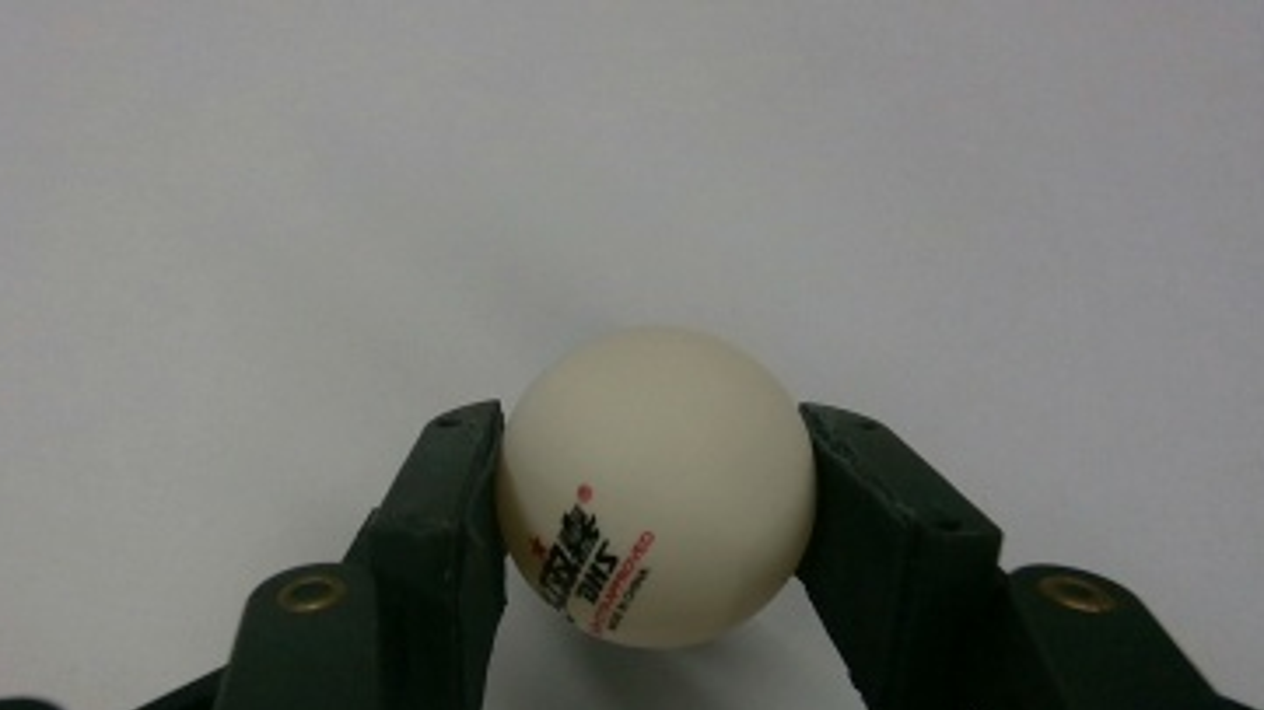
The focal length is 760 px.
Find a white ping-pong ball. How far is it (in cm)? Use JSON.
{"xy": [653, 484], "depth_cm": 6.8}
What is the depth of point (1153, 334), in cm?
15.8
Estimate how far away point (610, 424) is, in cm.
7.0
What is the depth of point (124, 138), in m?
0.15
